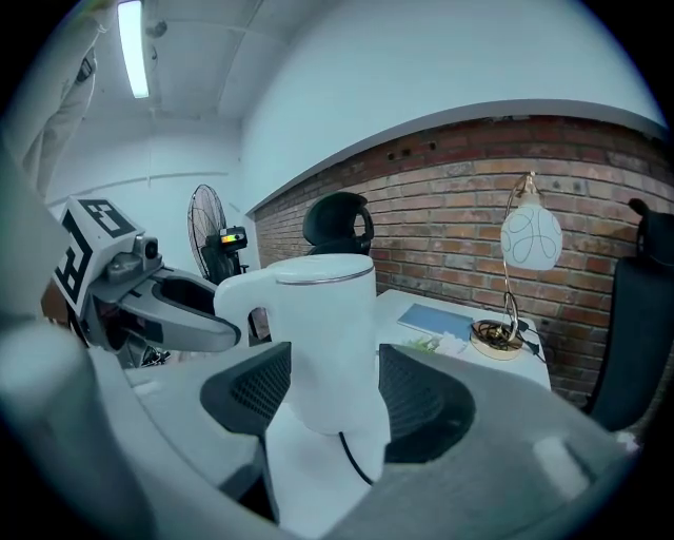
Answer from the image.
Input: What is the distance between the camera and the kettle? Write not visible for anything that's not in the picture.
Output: 5.2 in.
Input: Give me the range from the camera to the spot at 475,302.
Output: 19.3 in.
